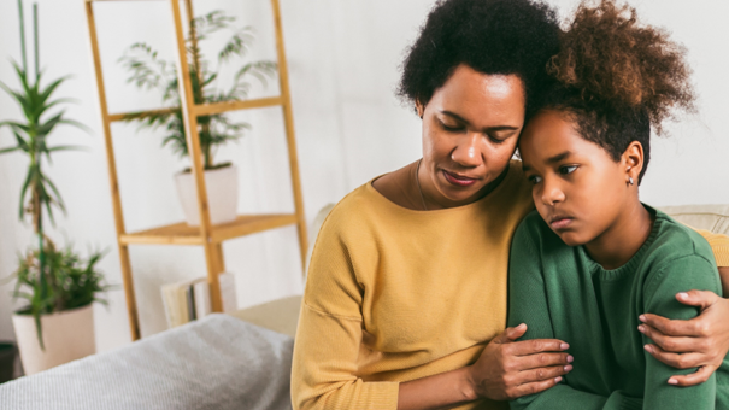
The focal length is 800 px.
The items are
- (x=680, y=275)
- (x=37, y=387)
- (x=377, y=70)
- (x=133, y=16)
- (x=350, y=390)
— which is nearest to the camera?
(x=680, y=275)

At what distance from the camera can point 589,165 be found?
3.45ft

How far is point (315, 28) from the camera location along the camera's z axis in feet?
7.62

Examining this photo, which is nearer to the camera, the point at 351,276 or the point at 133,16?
the point at 351,276

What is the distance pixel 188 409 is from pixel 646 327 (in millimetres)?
894

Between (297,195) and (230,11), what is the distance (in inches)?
24.8

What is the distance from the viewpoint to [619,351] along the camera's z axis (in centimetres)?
108

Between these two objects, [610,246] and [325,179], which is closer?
[610,246]

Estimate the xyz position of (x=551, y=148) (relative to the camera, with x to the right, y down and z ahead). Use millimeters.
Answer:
(247, -74, 1060)

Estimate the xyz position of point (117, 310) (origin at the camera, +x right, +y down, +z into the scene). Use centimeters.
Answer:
(-95, 41, 311)

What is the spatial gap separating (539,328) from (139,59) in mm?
2026

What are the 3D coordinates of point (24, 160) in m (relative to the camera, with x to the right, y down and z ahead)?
(-1.35, -0.17, 3.24)

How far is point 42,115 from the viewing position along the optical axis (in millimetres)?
3041

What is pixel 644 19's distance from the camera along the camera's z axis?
1686 mm

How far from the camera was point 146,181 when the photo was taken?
288cm

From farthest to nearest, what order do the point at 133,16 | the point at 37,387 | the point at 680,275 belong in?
the point at 133,16 > the point at 37,387 > the point at 680,275

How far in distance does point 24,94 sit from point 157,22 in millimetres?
783

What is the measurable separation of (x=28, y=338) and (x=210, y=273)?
91 cm

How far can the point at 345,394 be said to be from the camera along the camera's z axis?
3.82 feet

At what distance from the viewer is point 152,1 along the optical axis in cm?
267

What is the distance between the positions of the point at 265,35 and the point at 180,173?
0.49 metres

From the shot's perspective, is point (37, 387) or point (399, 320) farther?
point (37, 387)

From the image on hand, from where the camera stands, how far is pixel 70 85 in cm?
300
